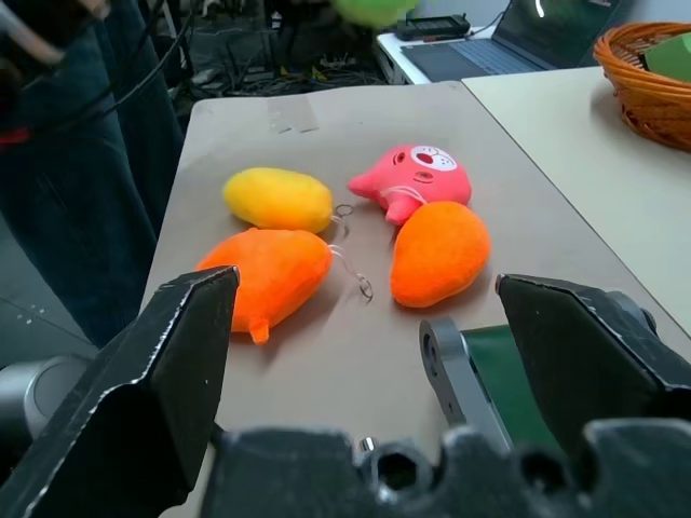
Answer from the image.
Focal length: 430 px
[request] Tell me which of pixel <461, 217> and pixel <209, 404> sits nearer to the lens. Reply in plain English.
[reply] Pixel <209, 404>, by the look of it.
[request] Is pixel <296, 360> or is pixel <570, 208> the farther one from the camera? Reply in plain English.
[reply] pixel <570, 208>
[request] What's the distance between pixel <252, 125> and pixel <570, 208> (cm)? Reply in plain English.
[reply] I get 38.1 centimetres.
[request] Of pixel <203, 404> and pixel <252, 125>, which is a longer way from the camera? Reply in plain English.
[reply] Pixel <252, 125> is farther.
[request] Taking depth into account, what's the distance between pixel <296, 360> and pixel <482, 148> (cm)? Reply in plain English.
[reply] They're about 34.2 centimetres apart.
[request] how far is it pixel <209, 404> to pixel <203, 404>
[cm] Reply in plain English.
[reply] Roughly 0.4 centimetres.
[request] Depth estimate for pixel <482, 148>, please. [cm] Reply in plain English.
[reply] Somewhere near 49.0 centimetres.
